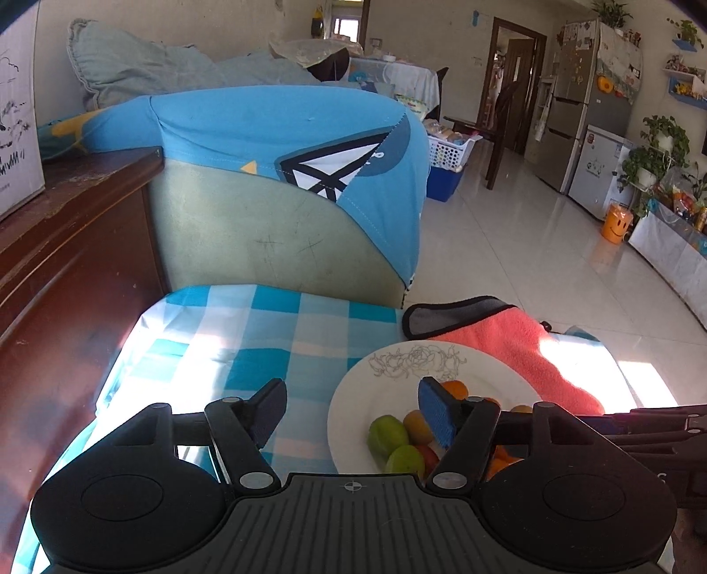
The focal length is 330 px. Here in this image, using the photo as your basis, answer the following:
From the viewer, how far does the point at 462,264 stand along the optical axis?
1184 mm

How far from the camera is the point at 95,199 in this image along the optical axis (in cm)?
19.9

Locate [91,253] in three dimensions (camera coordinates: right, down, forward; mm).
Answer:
(-233, -46, 221)

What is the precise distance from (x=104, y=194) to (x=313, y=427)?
0.27 metres

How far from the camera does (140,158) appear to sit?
0.824 ft

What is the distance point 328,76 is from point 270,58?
26.59 inches

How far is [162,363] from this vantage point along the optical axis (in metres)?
0.29

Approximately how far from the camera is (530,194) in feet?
7.25

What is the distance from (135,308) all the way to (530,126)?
4.65 m

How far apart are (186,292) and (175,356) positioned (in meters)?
0.09

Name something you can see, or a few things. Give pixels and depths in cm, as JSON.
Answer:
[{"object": "fruit", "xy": [388, 434], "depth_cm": 22.7}]

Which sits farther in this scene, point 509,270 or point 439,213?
point 439,213

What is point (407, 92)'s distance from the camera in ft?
6.34

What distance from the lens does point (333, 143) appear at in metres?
0.29

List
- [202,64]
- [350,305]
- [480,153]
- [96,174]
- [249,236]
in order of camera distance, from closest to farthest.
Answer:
1. [96,174]
2. [249,236]
3. [350,305]
4. [202,64]
5. [480,153]

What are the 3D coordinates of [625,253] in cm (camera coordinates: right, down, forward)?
(187.2, -35.9, 168.9)

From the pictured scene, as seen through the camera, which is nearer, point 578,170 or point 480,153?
point 578,170

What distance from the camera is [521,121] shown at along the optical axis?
353.9 centimetres
